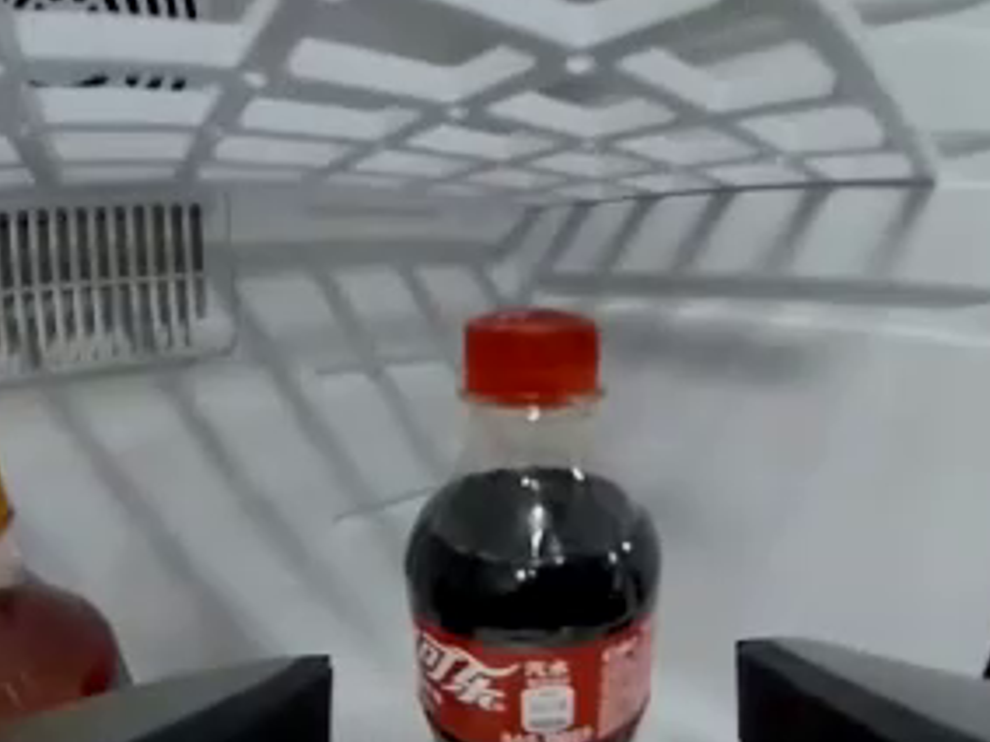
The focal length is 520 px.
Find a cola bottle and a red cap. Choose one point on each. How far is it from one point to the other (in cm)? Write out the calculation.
Cola bottle: at (533, 561), depth ≈ 10.2 cm
Red cap: at (526, 358), depth ≈ 10.0 cm
Difference in the image plane ≈ 4.0 cm
Depth difference = 10.2 - 10.0 = 0.2 cm
Distance = √(difference in the image plane² + depth difference²) = √(4.0² + 0.2²) = 4.0 cm
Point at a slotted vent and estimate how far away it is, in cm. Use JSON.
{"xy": [89, 281], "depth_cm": 13.3}
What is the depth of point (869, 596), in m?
0.140
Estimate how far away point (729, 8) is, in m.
0.049
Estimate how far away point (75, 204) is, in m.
0.123
